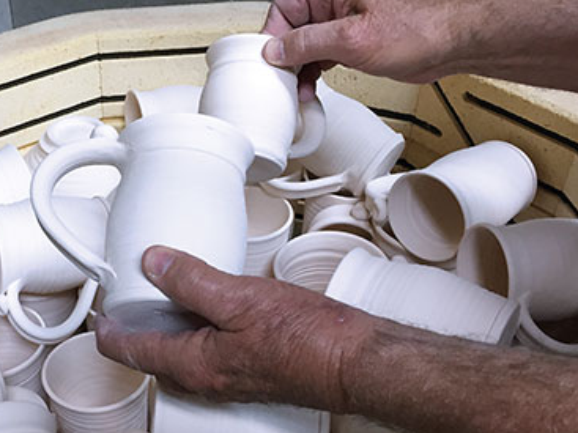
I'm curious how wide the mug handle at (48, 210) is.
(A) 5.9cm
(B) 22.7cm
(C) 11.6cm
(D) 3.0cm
A
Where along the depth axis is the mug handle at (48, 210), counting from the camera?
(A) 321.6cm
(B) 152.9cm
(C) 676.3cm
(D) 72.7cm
D
